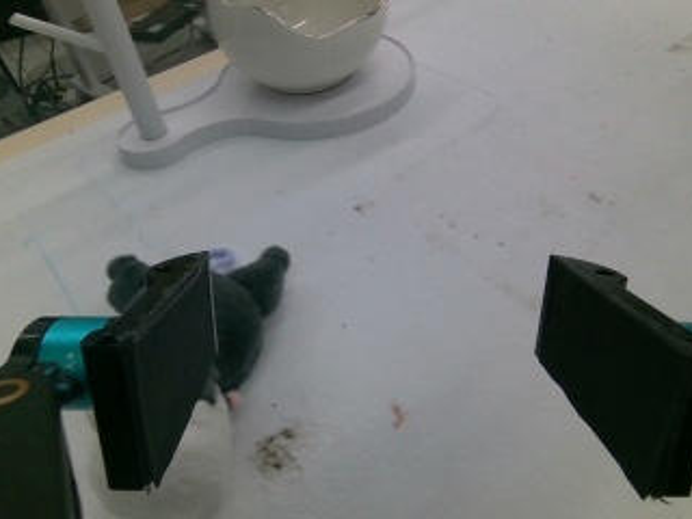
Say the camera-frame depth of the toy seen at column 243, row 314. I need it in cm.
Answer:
about 20.1 centimeters
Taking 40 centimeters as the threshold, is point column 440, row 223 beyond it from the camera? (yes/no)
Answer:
no
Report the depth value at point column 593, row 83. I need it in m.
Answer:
about 0.381 meters
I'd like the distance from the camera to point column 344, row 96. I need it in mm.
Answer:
about 368 millimeters
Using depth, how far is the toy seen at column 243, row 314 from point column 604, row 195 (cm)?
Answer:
about 23.3 centimeters
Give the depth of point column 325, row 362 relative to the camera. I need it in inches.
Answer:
about 9.0 inches
